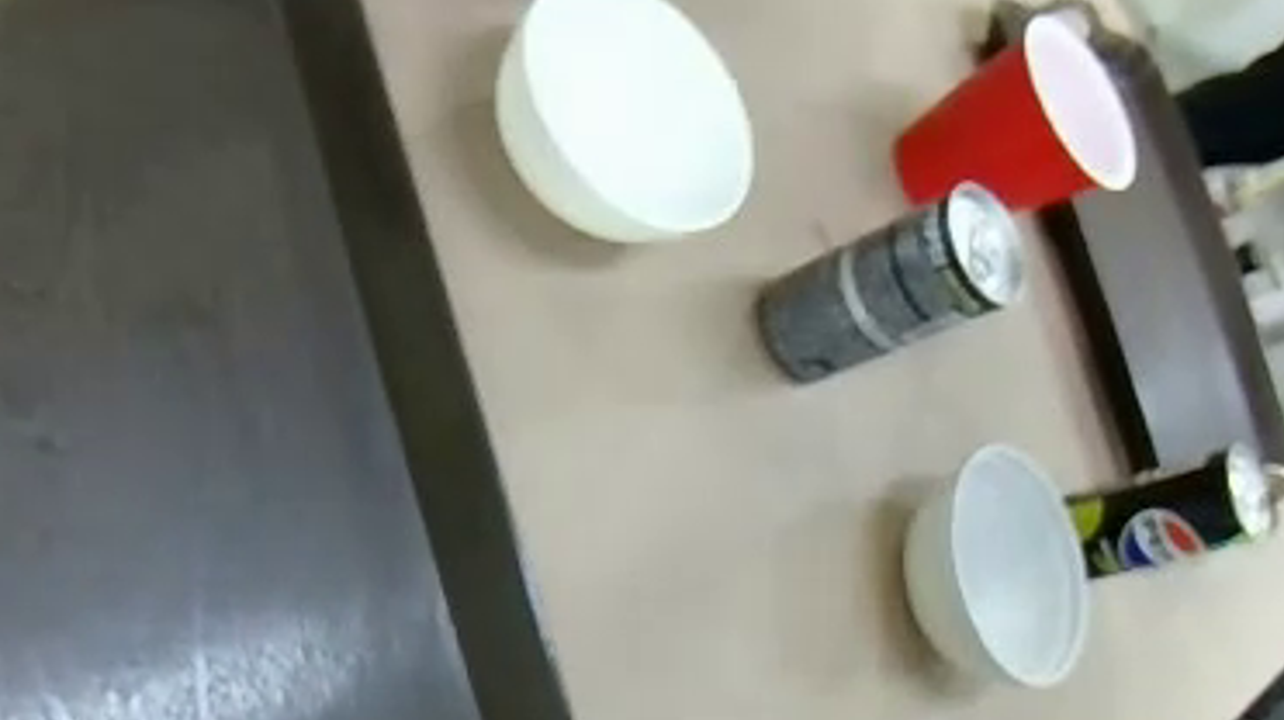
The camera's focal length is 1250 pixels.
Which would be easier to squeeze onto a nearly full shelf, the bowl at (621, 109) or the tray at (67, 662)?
The bowl

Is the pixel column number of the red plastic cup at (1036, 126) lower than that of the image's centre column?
No

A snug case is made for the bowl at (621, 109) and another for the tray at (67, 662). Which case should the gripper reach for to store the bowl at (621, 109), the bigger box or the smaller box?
The smaller box

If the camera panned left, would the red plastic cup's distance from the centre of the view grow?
Yes

